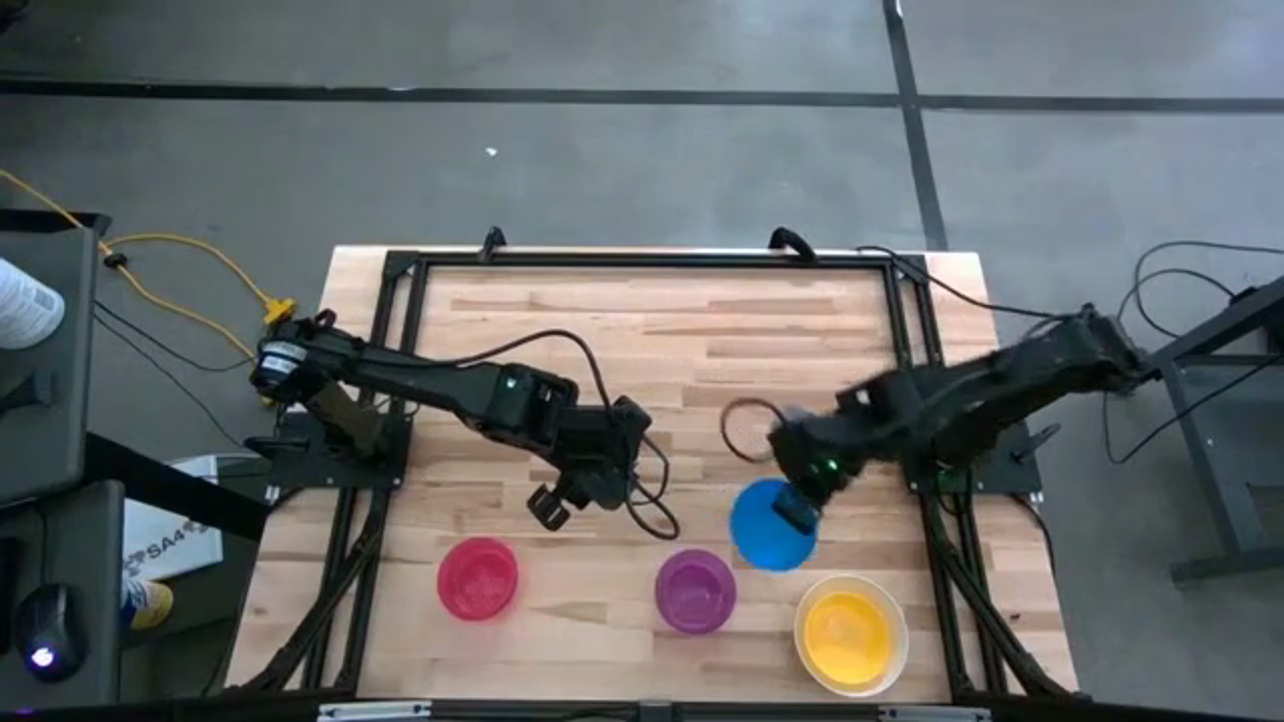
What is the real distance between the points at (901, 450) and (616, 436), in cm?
28.8
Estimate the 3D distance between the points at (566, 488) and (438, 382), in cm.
22.4
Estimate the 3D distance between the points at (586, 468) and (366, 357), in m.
0.263
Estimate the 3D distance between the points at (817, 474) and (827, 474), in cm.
1.4
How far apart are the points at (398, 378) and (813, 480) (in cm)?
48.7
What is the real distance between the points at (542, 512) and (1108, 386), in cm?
63.5
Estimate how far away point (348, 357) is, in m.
0.627
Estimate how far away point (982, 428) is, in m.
0.866
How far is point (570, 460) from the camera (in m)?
0.718
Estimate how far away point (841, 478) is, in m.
0.754
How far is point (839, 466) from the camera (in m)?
0.736
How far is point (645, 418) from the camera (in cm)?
76.9
